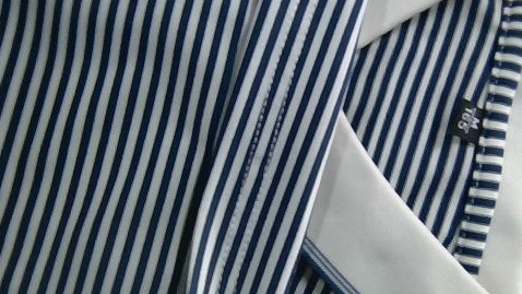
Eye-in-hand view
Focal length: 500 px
### How much distance separates the camera from the dark tag?
a) 14.9 inches b) 3.9 inches c) 7.7 inches d) 2.0 inches
c

### Hey, how wide's the dark tag?
0.5 inches

